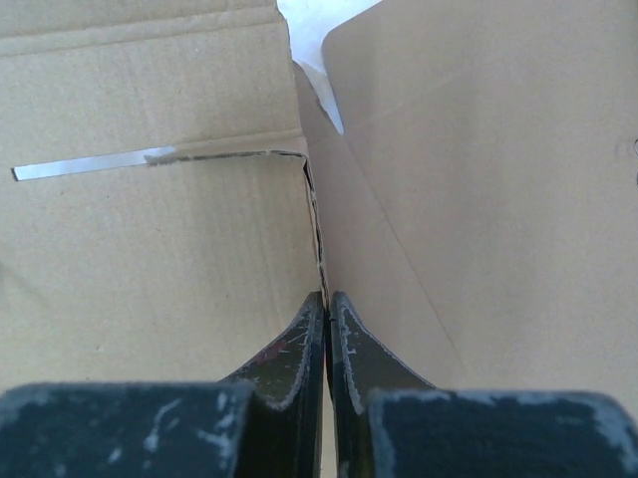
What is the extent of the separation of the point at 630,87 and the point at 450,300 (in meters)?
0.145

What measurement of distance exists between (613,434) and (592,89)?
242mm

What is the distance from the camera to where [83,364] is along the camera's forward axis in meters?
0.206

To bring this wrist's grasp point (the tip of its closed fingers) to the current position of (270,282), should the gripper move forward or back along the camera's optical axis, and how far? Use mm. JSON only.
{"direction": "forward", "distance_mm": 47}

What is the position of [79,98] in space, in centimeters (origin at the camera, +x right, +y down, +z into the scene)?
(-8.9, -5.3, 16.5)

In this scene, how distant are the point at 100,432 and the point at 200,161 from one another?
15.7cm

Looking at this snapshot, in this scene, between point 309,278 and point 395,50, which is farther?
point 395,50

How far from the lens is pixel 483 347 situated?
21.6cm

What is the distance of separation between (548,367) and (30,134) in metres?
0.253

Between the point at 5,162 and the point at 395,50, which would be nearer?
the point at 5,162

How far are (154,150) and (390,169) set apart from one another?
4.78 inches

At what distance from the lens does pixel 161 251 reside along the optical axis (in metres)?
0.191

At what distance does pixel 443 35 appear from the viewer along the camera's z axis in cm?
23.8

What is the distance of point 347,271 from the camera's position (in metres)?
0.234

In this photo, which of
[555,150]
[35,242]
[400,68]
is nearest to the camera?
[35,242]

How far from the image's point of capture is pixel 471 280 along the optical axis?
0.221m

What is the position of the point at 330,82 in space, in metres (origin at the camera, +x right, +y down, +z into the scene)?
(0.007, -0.091, 0.249)

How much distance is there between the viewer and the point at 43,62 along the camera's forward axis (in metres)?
0.161

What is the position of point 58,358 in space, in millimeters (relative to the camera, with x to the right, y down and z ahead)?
(-122, 56, 207)

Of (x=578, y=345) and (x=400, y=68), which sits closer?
(x=578, y=345)

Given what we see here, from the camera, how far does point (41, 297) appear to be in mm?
200

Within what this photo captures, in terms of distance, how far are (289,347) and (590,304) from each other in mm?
181

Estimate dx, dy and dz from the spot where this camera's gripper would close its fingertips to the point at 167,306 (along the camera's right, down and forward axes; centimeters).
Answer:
(-7.2, 0.9, 4.9)

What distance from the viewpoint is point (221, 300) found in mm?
198

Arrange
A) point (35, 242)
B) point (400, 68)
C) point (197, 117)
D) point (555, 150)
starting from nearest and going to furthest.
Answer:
point (197, 117)
point (35, 242)
point (555, 150)
point (400, 68)

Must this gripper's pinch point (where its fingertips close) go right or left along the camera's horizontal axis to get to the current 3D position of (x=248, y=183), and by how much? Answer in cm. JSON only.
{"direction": "left", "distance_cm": 3.3}

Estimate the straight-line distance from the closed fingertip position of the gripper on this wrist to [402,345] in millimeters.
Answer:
92
